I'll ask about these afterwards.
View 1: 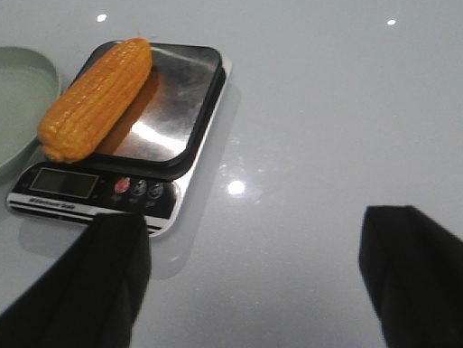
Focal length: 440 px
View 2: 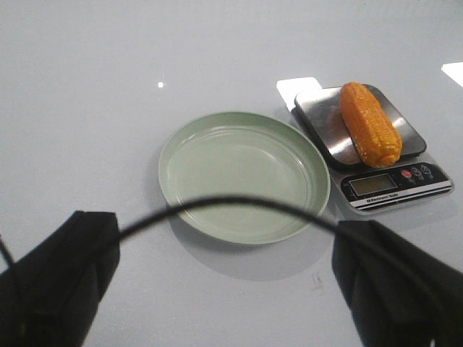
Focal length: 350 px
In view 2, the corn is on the right.
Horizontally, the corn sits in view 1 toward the left.
